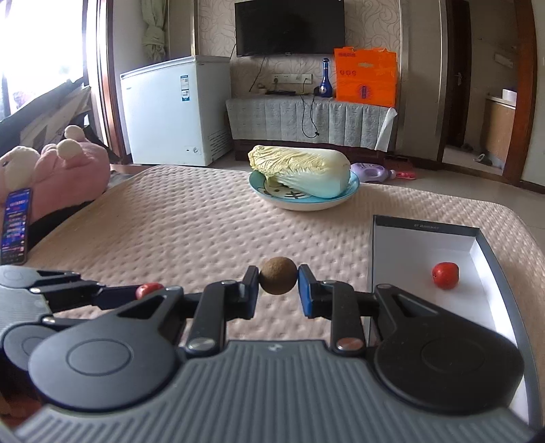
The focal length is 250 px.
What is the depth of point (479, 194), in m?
1.557
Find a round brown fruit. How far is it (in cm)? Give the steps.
Position in the image: (279, 271)
Endpoints: (278, 257), (278, 294)
Size in the image = 294 − 257 = 37 px
True size ≈ 2.1 cm
Depth = focal length × true size / size in the image = 250 × 2.1 / 37 = 14.2 cm
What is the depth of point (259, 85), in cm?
206.3
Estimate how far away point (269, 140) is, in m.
1.875
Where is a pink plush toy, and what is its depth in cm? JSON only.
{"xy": [71, 172], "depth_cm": 38.9}
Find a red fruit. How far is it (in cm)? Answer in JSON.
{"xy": [445, 274], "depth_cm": 23.7}
